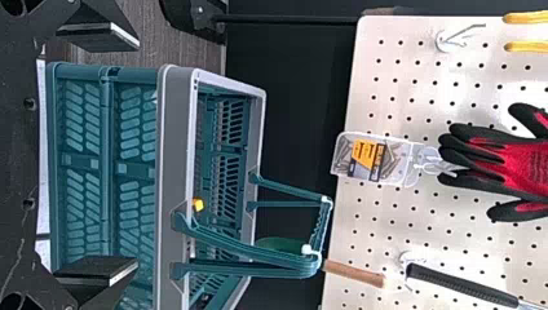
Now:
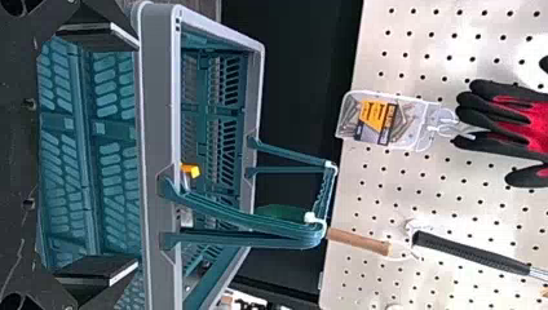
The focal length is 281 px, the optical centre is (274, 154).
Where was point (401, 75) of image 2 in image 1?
[389, 117]
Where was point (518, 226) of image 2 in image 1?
[507, 259]
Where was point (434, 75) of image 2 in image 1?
[419, 117]
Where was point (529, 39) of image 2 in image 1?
[499, 87]
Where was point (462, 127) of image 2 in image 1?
[445, 165]
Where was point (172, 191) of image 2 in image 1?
[184, 225]
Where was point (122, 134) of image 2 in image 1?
[141, 174]
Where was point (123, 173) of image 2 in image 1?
[140, 208]
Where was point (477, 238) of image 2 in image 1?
[469, 270]
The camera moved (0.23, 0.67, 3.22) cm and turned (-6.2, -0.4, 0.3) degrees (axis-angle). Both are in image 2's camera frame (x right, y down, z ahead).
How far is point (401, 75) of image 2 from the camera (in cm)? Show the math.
Match in image 1: (389, 117)
Lens distortion: small
Corrected for the turn = (389, 117) rotated by (6.2, 0.4, -0.3) degrees = (393, 85)
Disparity in y = 85 - 75 = 10 px
Pixels from centre = 85 - 154 = -69 px
Depth = (focal length · move down - pixels from centre · move ahead) / disparity = (281 · 0.67 - (-69) · 3.22) / 10 = (188.27 - (-222.18)) / 10 = 410.45 / 10 = 41.0 cm
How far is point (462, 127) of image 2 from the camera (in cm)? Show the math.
Match in image 1: (445, 165)
Lens distortion: small
Corrected for the turn = (445, 165) rotated by (6.2, 0.4, -0.3) degrees = (448, 134)
Disparity in x = 448 - 462 = -14 px
Pixels from centre = 448 - 274 = 174 px
Depth = (focal length · move right - pixels from centre · move ahead) / disparity = (281 · 0.23 - 174 · 3.22) / (-14) = (64.63 - 560.28) / (-14) = -495.65 / (-14) = 35.4 cm
